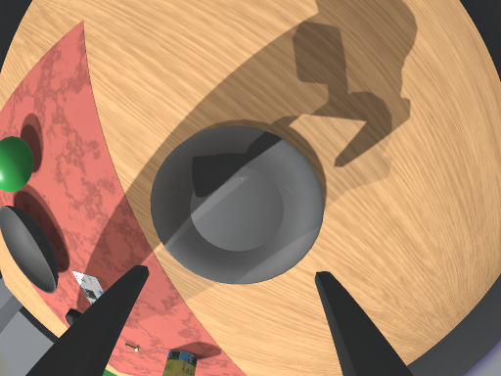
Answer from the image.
**Is the bowl seen at [29, 248] to the gripper's left or to its right? Reply in plain English.**
Pretty sure it's left.

**Where is the ball left-right relative to the gripper fingers, and how far? Reply in plain English.**
Roughly 24.1 cm to the left for the ball.

**side-to-side offset of the card from fingertips
Reply in plain English.**
Probably 23.0 cm to the left.

